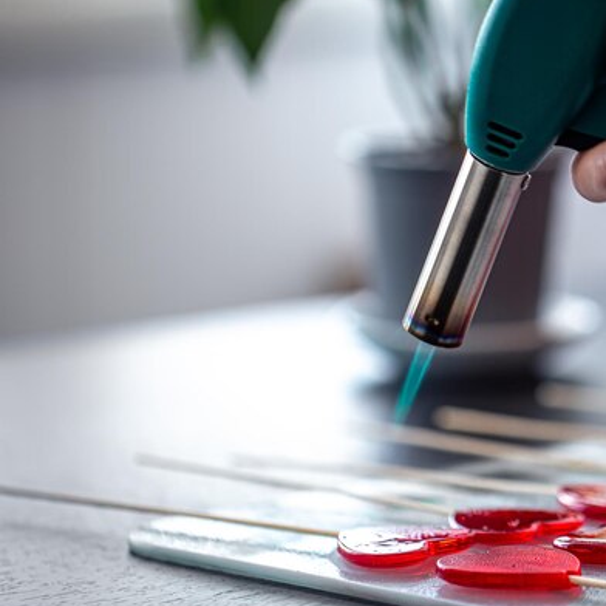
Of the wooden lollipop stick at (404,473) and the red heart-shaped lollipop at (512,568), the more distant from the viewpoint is the wooden lollipop stick.
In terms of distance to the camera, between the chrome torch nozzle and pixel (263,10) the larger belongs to pixel (263,10).
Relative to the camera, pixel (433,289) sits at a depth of 30.2in.
